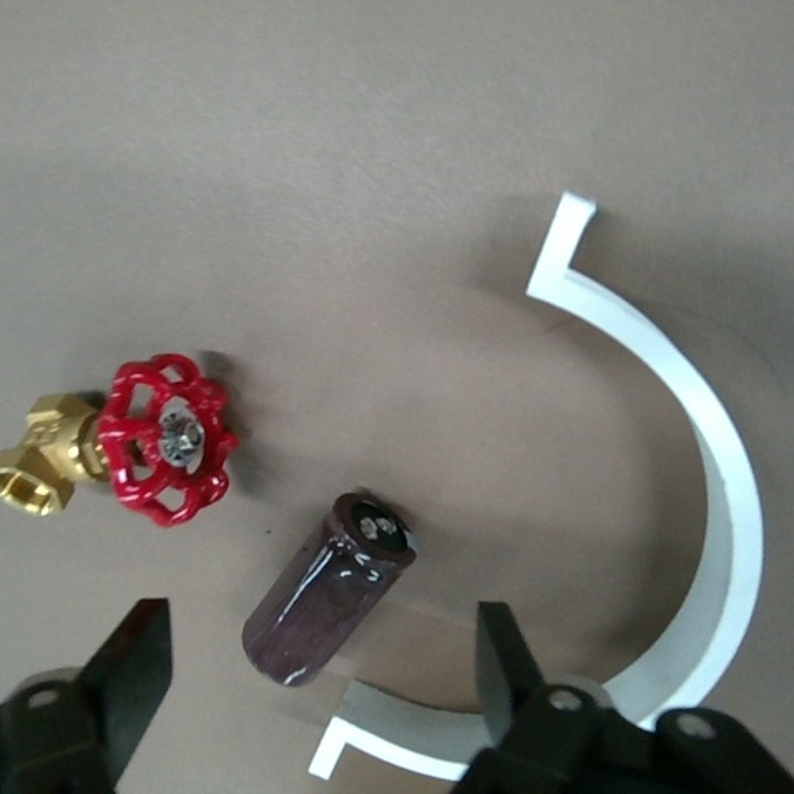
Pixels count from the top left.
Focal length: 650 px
**Question:** Which is nearer to bumping into the bottom border of the picture: the red-handled brass valve or the dark shiny cylindrical capacitor?
**Answer:** The dark shiny cylindrical capacitor

**Question:** From the camera's view, a person staring at the dark shiny cylindrical capacitor hears 'look at the red-handled brass valve'. Which way do they turn, right or left?
**Answer:** Left

**Question:** Which is horizontally closer to the image's left edge, the white curved strip or the red-handled brass valve?
**Answer:** The red-handled brass valve

**Question:** Sweeping your eyes left to right across the picture, which one do you see second, the white curved strip or the dark shiny cylindrical capacitor?
**Answer:** The white curved strip

